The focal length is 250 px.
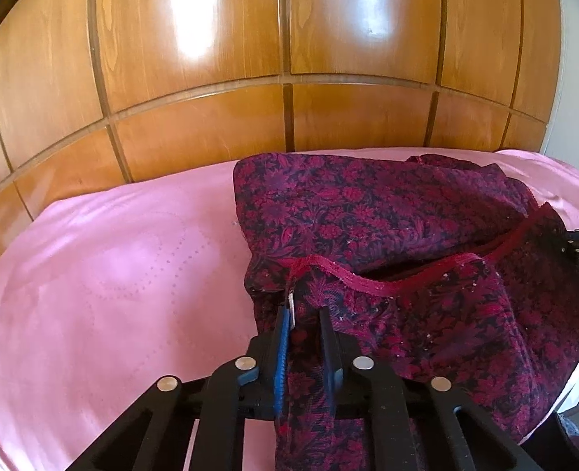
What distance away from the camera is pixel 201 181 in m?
0.406

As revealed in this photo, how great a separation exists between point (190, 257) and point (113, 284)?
99 millimetres

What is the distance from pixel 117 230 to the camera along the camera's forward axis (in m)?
0.313

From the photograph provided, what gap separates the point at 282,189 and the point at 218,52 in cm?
35.0

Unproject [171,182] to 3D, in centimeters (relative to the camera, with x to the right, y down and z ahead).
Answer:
(-21.3, -9.7, 41.5)

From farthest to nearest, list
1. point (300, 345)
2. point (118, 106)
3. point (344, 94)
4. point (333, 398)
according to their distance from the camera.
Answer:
point (344, 94) → point (118, 106) → point (300, 345) → point (333, 398)

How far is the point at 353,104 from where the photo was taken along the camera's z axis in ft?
1.612

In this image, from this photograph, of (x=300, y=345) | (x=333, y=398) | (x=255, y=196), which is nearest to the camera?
(x=333, y=398)

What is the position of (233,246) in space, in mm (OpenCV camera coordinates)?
(-61, 11, 271)

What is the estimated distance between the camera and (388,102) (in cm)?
49.8

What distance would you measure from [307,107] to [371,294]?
0.441 m

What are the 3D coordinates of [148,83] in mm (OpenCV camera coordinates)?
(-272, -295, 369)

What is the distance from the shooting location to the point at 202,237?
285mm

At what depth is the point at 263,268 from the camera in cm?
18.0

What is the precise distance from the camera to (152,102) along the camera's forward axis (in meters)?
0.396

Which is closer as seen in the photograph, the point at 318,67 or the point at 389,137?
the point at 318,67

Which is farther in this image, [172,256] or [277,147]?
[277,147]

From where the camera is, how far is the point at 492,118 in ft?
1.786

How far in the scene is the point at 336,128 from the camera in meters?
0.524

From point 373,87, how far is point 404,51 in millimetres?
123

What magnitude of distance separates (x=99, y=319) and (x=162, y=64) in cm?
43.7

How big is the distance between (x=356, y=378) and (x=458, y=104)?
74.2 centimetres

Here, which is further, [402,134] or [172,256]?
[402,134]
